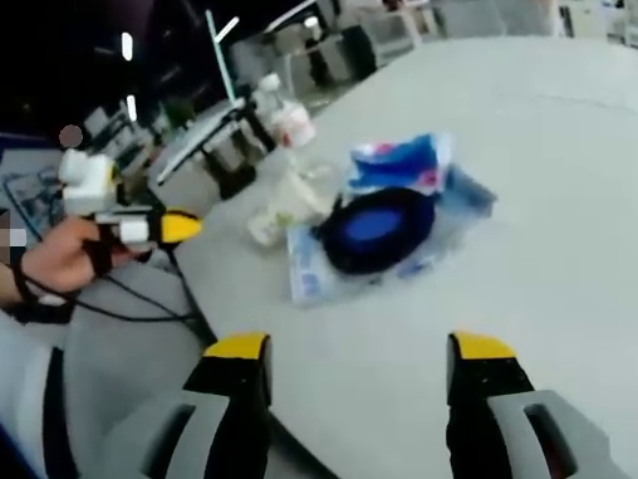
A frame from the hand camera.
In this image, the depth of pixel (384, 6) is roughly 1783 mm.
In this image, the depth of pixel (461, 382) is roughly 72 mm.
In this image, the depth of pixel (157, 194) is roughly 1466 mm.
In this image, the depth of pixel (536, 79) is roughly 314 mm.
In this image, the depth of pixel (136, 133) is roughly 2780 mm.
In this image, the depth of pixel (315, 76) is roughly 3670 mm.
